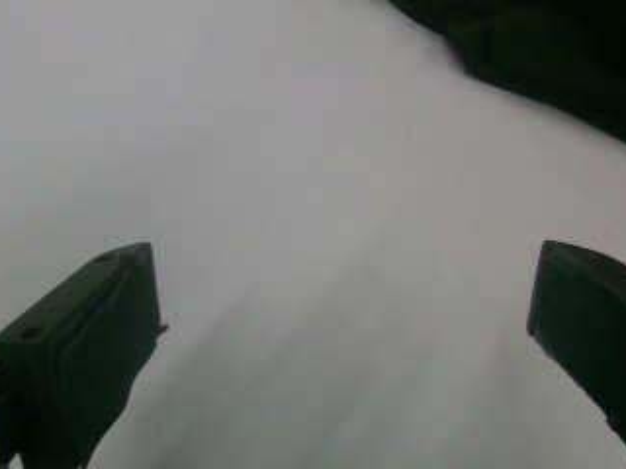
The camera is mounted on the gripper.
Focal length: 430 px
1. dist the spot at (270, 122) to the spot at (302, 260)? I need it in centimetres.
7.0cm.
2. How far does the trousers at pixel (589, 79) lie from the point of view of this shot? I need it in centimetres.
22.6cm.
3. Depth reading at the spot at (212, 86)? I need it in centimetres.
19.2cm.
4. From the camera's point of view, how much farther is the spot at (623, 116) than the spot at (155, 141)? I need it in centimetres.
5.5cm.
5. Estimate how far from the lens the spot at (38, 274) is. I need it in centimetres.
13.0cm.
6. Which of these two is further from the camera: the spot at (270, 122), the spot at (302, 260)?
The spot at (270, 122).
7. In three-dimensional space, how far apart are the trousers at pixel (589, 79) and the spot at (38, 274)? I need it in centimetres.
26.8cm.
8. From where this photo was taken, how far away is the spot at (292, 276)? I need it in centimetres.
14.6cm.
